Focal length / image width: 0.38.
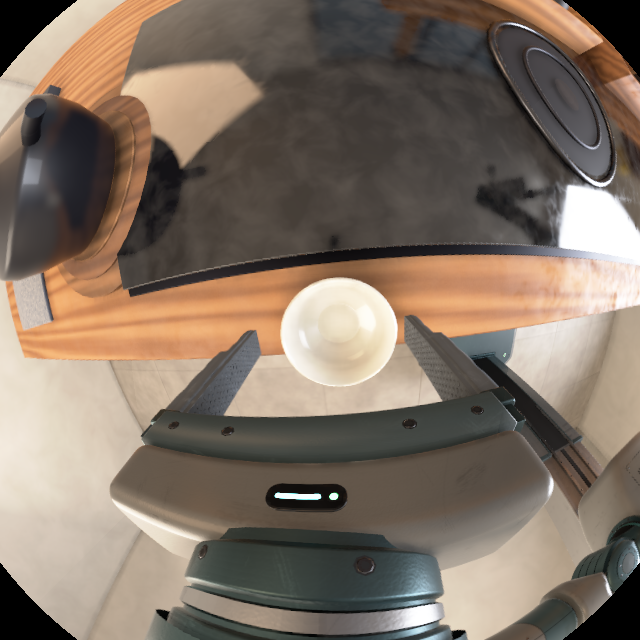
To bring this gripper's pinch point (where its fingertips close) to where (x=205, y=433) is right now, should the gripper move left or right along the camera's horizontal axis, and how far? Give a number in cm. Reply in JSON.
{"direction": "left", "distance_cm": 4.8}

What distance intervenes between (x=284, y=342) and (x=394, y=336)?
11.8cm

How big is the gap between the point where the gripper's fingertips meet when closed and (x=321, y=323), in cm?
8.8

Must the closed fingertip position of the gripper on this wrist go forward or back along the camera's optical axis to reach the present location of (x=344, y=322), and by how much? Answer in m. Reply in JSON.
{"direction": "forward", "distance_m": 0.085}

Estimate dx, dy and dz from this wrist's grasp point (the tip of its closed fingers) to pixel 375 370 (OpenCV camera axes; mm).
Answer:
(53, 43, 55)

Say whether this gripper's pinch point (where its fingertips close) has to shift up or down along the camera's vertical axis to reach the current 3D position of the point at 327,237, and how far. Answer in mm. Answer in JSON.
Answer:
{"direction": "up", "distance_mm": 104}

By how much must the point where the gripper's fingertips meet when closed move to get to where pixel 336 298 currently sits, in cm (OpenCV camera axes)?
(1.0, -3.9, 7.3)

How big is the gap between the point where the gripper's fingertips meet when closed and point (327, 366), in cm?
9.5

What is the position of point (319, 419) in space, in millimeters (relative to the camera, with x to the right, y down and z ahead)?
(0, 32, 74)

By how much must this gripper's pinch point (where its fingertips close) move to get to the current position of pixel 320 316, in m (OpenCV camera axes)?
(-0.009, -0.018, 0.084)

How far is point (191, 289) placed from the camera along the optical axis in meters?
0.309

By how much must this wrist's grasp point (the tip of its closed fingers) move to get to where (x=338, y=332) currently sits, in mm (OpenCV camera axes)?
(14, 2, 89)

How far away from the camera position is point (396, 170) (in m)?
0.224

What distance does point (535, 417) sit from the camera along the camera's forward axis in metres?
0.548

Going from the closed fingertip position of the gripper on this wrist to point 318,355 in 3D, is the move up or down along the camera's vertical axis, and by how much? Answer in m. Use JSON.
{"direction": "down", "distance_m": 0.030}

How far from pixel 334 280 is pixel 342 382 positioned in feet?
0.385

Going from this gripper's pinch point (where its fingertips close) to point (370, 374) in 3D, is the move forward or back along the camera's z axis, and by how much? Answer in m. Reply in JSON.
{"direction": "forward", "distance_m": 0.057}

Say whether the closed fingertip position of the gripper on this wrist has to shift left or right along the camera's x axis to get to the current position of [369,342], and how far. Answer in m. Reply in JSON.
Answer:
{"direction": "right", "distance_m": 0.051}

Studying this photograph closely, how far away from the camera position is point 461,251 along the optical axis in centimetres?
26.8

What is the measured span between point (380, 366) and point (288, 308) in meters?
0.119
